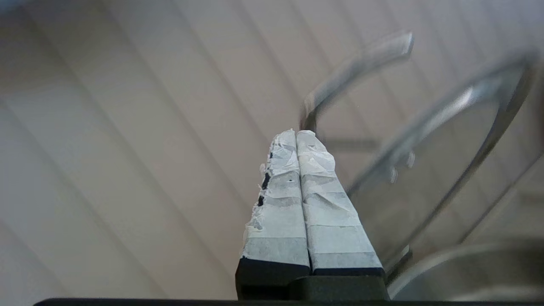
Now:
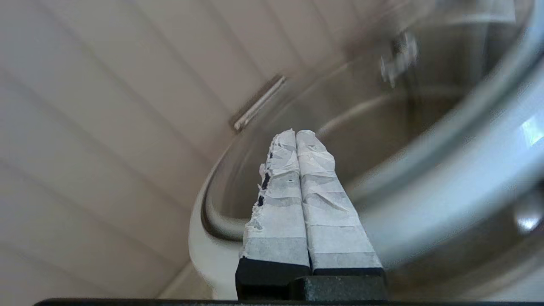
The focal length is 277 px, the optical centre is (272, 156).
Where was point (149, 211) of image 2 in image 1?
out of view
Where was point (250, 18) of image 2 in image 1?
[378, 186]
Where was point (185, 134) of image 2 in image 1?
hidden
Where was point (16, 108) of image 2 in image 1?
[199, 260]
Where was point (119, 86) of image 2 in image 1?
hidden
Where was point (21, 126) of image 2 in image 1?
[199, 275]
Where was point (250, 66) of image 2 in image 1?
[374, 225]
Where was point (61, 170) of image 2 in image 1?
out of view
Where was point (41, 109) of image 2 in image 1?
[214, 262]
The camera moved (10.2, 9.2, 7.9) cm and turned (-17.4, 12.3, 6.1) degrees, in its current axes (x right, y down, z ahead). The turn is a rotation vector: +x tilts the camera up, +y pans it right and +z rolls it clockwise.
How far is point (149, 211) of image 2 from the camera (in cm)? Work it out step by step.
In image 1: out of view, so can't triangulate
Depth by eye ≈ 38.8 cm
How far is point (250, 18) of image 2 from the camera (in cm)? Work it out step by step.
In image 1: (378, 186)
Lens distortion: small
Corrected for the turn = (378, 186) rotated by (17.4, -12.3, -6.1) degrees = (313, 94)
Parallax in y = 94 - 18 = 76 px
Pixels from centre = 94 - 156 = -62 px
Depth = (focal length * move down - pixels from centre * move ahead) / parallax = (277 * 9.2 - (-62) * 7.9) / 76 = (2548.4 - (-489.8)) / 76 = 3038.2 / 76 = 40.0 cm
